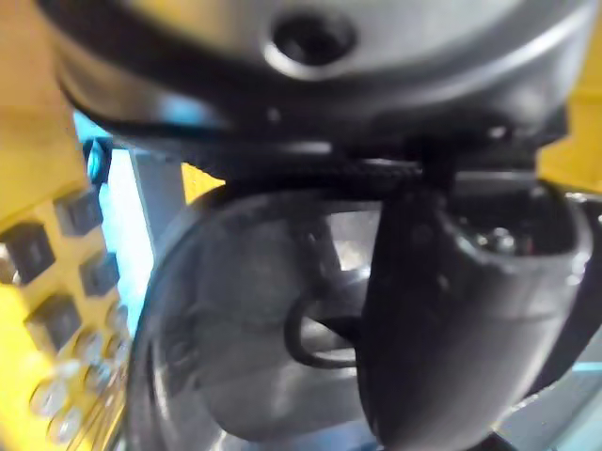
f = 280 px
Input: Report the point-to-point distance between the spot at pixel [166, 416] and the spot at pixel [467, 436]. Use millimetres.
Output: 81 millimetres
Input: What's the camera's distance to the spot at pixel [467, 436] in millimetres?
Output: 62 millimetres
Input: Ranking the spot at pixel [264, 208] and the spot at pixel [302, 404] by distance from the camera, which comes out farther?
Output: The spot at pixel [302, 404]
Input: Depth reading at the spot at pixel [200, 301] in millimetres?
Output: 81 millimetres
Input: What depth would a depth sensor at the camera report for the spot at pixel [166, 416] in millimetres?
Output: 83 millimetres
Input: What's the depth to the spot at pixel [177, 334] in millimetres?
Output: 80 millimetres
